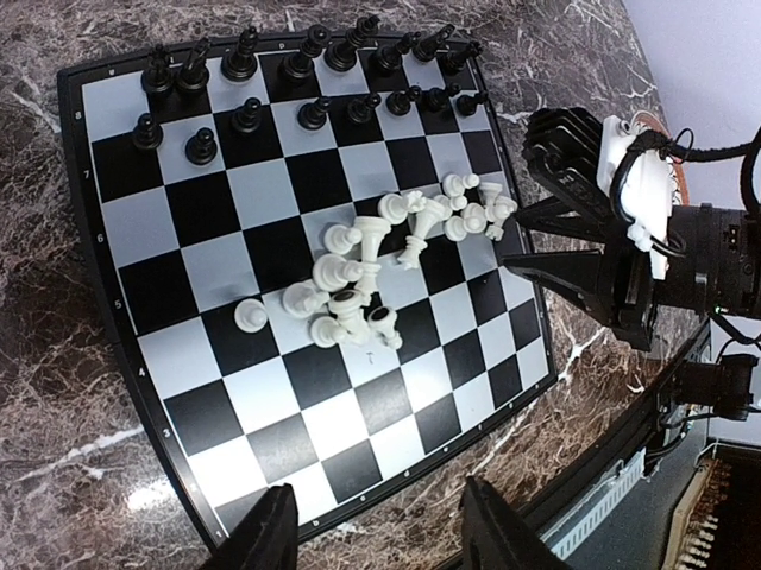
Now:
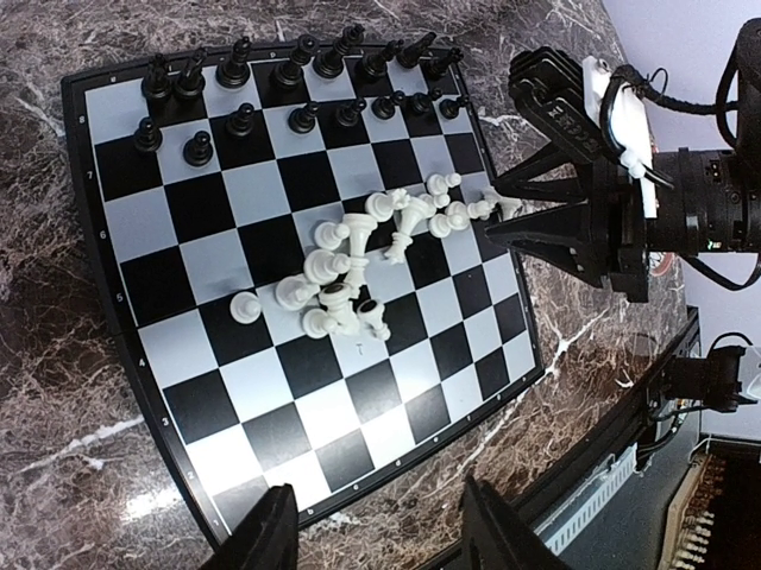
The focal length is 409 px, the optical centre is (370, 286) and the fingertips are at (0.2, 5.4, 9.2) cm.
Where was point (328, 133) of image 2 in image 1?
[340, 130]
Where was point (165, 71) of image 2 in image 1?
[166, 64]
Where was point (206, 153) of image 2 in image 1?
[209, 151]
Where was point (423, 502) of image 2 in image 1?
[431, 511]
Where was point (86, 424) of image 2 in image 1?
[85, 433]
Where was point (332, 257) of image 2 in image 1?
[343, 264]
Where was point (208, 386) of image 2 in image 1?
[211, 397]
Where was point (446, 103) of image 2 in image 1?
[464, 99]
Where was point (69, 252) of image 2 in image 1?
[66, 255]
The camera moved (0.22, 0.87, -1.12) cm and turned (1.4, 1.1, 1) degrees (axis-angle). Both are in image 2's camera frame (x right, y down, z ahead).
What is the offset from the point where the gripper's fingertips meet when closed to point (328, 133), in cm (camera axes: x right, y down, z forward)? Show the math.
In image 1: (340, 130)
Lens distortion: small
Corrected for the turn = (340, 130) rotated by (-1.4, -1.1, -1) degrees = (330, 142)
Disparity in y = 142 - 133 = 9 px, too small to triangulate
Depth ≈ 23.0 cm
Right of the camera ≈ -2.4 cm
Down from the camera ≈ -9.1 cm
Offset = (right, down, depth) - fingertips = (-2.4, -9.1, 23.0) - (0.2, 5.4, 9.2) = (-2.6, -14.5, 13.8) cm
Between the fingers? no
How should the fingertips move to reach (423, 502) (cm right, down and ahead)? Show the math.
In image 1: (431, 511)
Lens distortion: too large to triangulate
Depth ≈ 27.0 cm
Right of the camera ≈ 4.0 cm
Down from the camera ≈ 15.9 cm
Offset = (right, down, depth) - fingertips = (4.0, 15.9, 27.0) - (0.2, 5.4, 9.2) = (3.8, 10.5, 17.8) cm
Between the fingers? no
